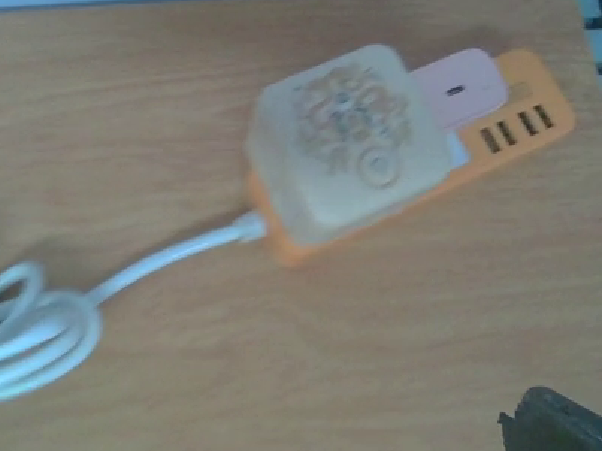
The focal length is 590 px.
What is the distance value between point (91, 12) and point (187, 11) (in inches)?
1.99

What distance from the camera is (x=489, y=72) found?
0.806 feet

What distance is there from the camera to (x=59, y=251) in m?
0.27

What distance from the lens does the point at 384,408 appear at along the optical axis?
0.28 meters

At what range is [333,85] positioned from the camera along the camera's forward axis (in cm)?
21.2

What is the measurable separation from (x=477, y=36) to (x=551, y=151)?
75mm

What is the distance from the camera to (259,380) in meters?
0.27

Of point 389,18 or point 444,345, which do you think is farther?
point 389,18

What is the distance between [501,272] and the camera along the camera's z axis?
307mm

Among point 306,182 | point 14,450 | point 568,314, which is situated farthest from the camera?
point 568,314

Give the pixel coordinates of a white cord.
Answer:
(41, 341)

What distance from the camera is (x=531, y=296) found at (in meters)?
0.31

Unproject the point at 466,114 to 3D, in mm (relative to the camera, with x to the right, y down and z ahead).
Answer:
(65, -44, 240)

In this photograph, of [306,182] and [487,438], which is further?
[487,438]

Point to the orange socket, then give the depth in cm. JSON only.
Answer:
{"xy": [511, 127], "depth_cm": 29.1}

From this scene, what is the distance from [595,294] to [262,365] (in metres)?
0.17

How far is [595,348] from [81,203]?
26.1 cm

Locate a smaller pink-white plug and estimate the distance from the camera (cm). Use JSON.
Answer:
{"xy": [456, 87], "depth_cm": 24.2}

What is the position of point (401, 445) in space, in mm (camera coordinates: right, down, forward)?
(45, 100, 277)

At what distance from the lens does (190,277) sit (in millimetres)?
276
